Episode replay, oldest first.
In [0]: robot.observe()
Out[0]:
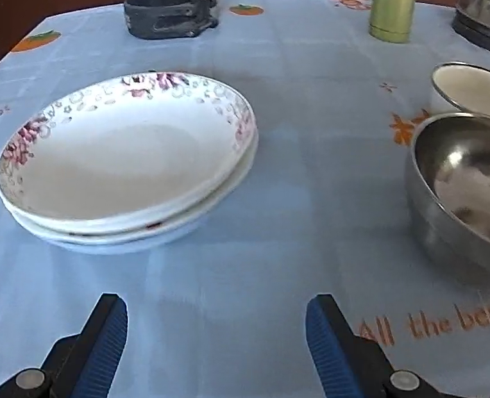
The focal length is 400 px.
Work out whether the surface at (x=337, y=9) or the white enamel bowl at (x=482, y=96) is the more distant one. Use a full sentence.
Comparing the white enamel bowl at (x=482, y=96) and the surface at (x=337, y=9), the more distant object is the surface at (x=337, y=9).

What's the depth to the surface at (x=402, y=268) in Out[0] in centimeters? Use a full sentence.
The surface at (x=402, y=268) in Out[0] appears at a camera distance of 22.3 centimeters.

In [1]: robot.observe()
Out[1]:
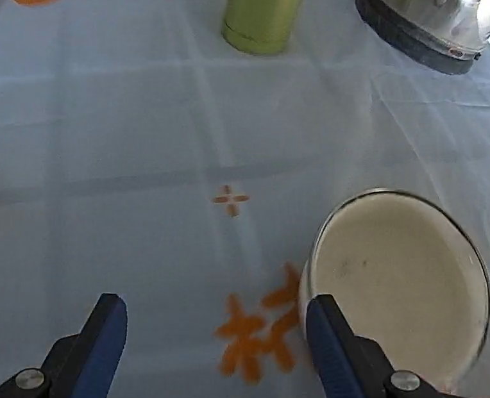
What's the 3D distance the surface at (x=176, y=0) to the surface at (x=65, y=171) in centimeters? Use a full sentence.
The surface at (x=176, y=0) and the surface at (x=65, y=171) sit about 21.8 centimeters from each other.

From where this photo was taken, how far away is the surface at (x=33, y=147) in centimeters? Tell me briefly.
The surface at (x=33, y=147) sits 22.3 centimeters from the camera.

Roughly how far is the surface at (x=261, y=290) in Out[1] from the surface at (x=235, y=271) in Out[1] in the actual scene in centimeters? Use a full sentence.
The segment joining the surface at (x=261, y=290) in Out[1] and the surface at (x=235, y=271) in Out[1] has a length of 1.8 centimeters.

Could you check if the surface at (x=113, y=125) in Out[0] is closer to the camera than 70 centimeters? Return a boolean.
True

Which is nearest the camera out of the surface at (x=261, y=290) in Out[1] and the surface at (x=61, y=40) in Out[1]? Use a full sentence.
The surface at (x=261, y=290) in Out[1] and the surface at (x=61, y=40) in Out[1] differ in depth, and the closer of them is the surface at (x=261, y=290) in Out[1].

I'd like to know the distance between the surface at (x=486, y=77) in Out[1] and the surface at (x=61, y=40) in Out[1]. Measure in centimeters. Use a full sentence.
The distance from the surface at (x=486, y=77) in Out[1] to the surface at (x=61, y=40) in Out[1] is 46.6 centimeters.

